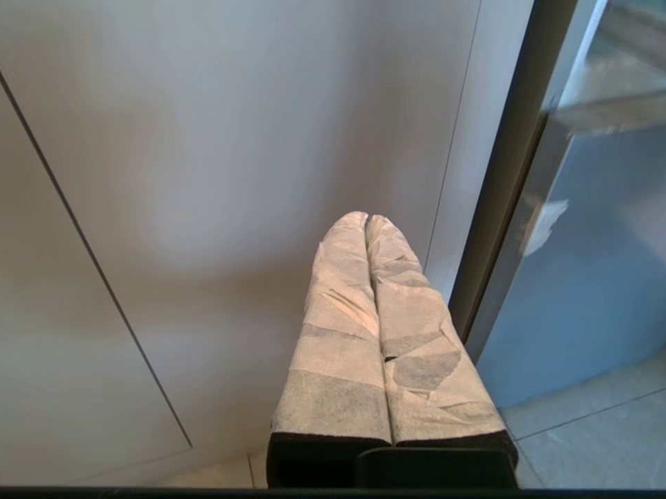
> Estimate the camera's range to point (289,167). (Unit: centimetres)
51.7 cm
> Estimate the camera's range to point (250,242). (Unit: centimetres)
57.7 cm
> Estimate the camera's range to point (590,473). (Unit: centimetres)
99.3 cm
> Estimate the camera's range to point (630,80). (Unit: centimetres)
58.0 cm
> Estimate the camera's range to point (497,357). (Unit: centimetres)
85.9 cm
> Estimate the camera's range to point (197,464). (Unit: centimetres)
94.7 cm
